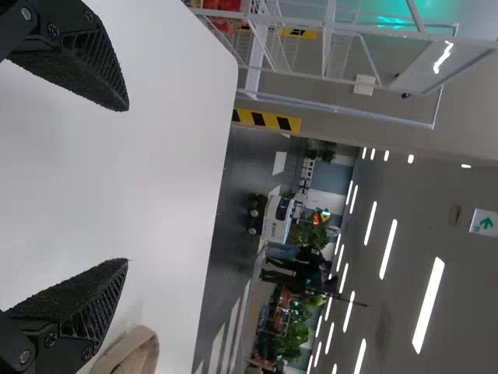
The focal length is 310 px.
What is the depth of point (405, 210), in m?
5.662
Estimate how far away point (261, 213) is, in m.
5.148
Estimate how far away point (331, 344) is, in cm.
808.9
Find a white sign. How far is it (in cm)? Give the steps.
Location: (484, 223)
Edges: (483, 234), (487, 211)
Size in the image = √((487 - 483)² + (234 - 211)²) = 23 px
Physical size ≈ 21.8 cm
Distance from the camera = focal length · physical size / size in the image = 310 · 21.8 / 23 = 293.8 cm
